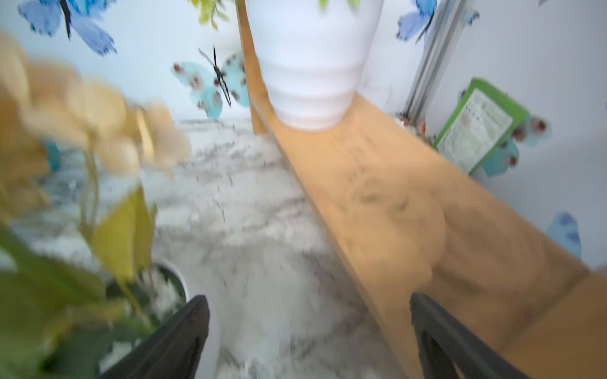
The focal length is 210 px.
Operator: camera view, up or down, to get the fingers pointed at the pot seen at (313, 42)
Robot: up
Operator: Estimate how much forward motion is left before the fingertips draw level with the pot seen at (313, 42).
Robot: roughly 14.0 centimetres
Operator: teleop check: sideways distance from claw to the pot seen at (313, 42)?
Robot: right 0.5 centimetres
